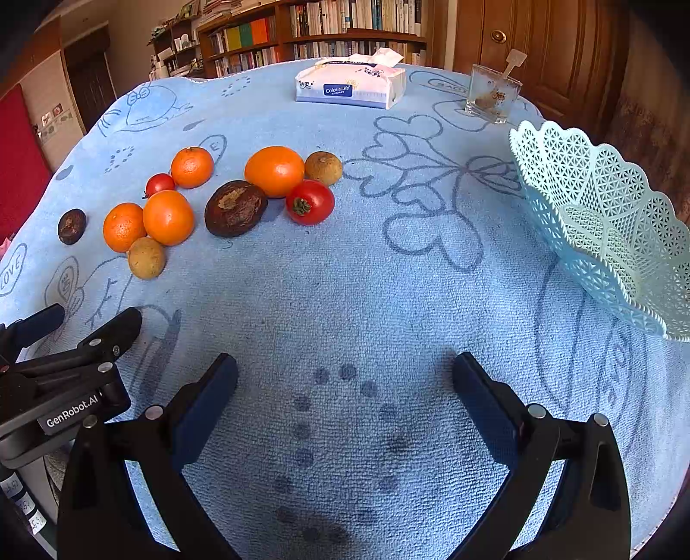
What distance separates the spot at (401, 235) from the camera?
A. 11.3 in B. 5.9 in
B.
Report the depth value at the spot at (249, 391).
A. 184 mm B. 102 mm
B.
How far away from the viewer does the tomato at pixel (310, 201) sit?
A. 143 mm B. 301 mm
A.
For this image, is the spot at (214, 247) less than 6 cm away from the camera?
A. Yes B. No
B.
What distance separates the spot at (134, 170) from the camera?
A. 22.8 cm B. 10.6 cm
A.
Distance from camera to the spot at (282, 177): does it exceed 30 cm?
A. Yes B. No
B.
